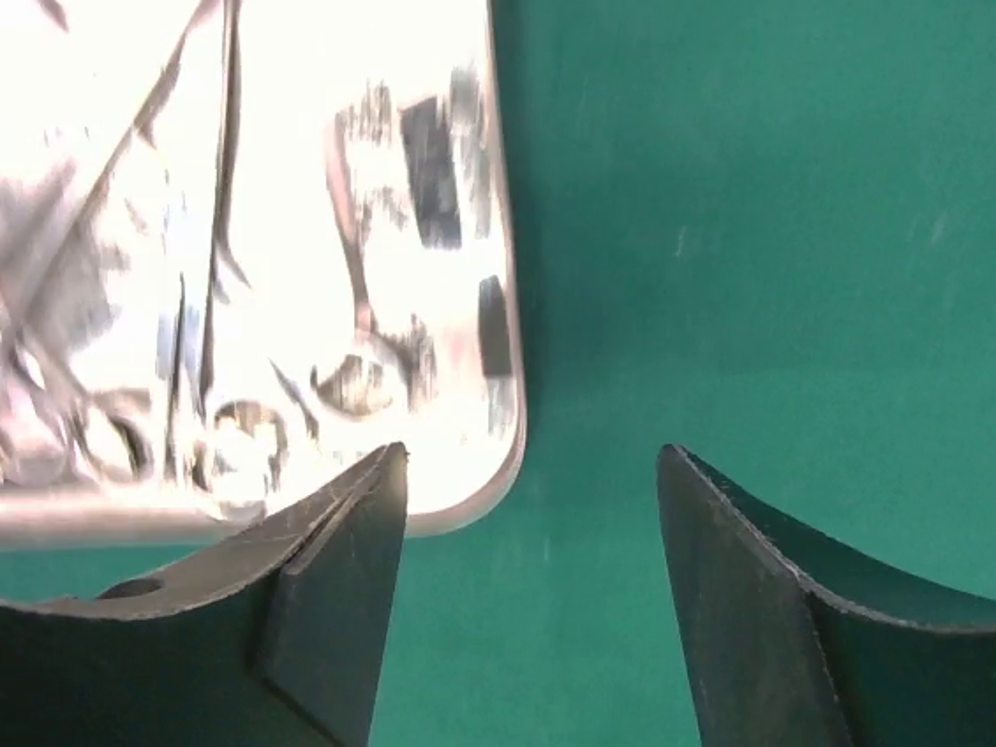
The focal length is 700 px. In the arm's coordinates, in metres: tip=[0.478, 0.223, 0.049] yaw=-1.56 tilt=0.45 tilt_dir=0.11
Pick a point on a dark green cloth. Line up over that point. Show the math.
Dark green cloth: at (799, 162)
Going straight down, the gripper lands at: (538, 397)
Error right in the picture ~ 0.057 m
Error up in the picture ~ 0.058 m
Picture right, in the arm's axes = (cos(yaw), sin(yaw)) = (cos(-1.56), sin(-1.56)) = (0.011, -1.000)
Picture up, in the arm's axes = (-sin(yaw), cos(yaw)) = (1.000, 0.011)
Move = error right * picture right + error up * picture up = 0.057 * (0.011, -1.000) + 0.058 * (1.000, 0.011) = (0.059, -0.056) m
Goal = tip + move = (0.478, 0.223) + (0.059, -0.056) = (0.537, 0.167) m
Distance to move = sqrt(0.059**2 + (-0.056)**2) = 0.081 m
Lined up already (within 0.02 m)? 0.081 >= 0.02, so no
